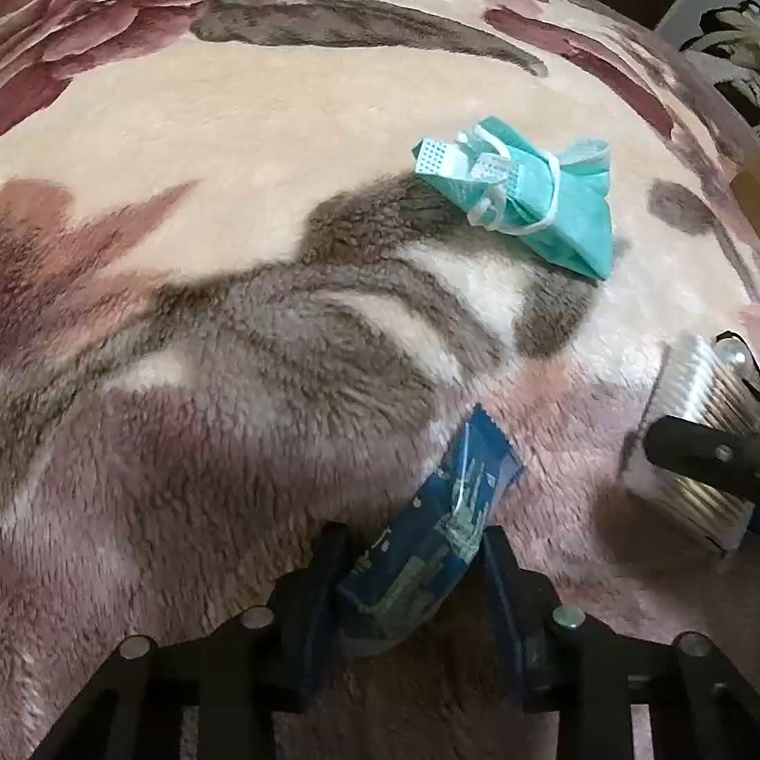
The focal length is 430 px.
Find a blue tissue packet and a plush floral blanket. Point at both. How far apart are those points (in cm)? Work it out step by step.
Blue tissue packet: at (404, 576), depth: about 9.9 cm
Plush floral blanket: at (176, 313), depth: about 10.7 cm
Offset in the image plane: about 9.7 cm
Depth offset = 10.7 - 9.9 = 0.8 cm
Total distance = sqrt(offset in the image plane^2 + depth offset^2) = sqrt(9.7^2 + 0.8^2) = 9.7 cm
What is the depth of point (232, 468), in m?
0.102
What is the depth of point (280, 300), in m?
0.117
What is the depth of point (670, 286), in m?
0.181
